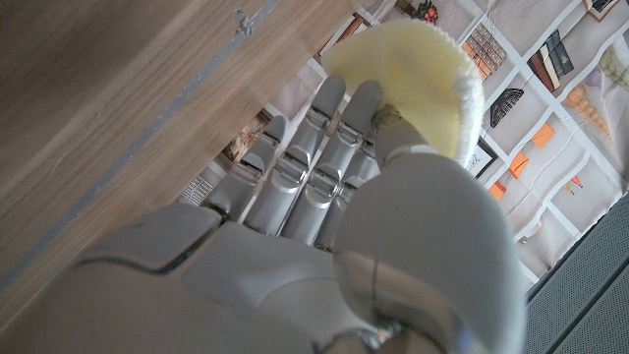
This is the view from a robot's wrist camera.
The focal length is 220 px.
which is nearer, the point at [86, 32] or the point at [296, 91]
The point at [86, 32].
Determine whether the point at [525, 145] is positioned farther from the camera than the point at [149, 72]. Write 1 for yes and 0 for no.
1
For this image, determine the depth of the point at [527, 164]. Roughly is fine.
About 59 cm.
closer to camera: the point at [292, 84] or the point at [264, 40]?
The point at [264, 40].
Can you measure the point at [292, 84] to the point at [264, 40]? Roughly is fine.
About 22 cm.
